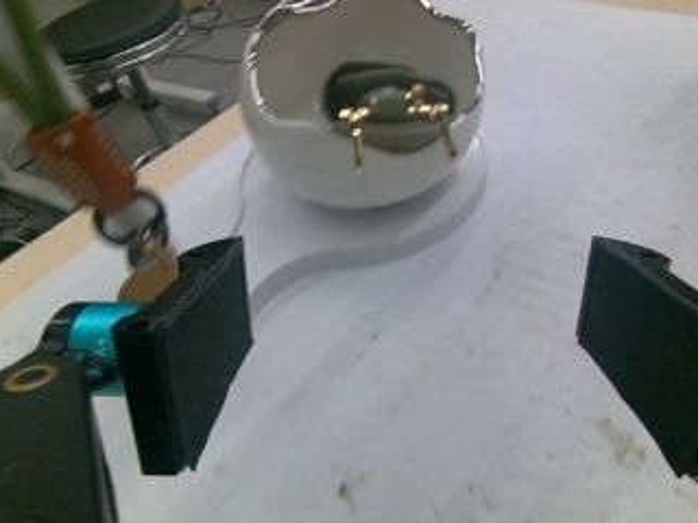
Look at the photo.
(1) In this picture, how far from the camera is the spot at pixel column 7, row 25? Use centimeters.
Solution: about 14.3 centimeters
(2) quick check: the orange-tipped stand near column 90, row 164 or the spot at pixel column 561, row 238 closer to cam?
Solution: the orange-tipped stand near column 90, row 164
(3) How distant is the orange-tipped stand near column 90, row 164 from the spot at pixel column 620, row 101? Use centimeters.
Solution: about 36.2 centimeters
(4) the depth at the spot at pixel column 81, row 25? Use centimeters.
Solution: about 102.7 centimeters
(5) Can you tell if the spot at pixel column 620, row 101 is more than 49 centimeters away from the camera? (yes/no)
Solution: no
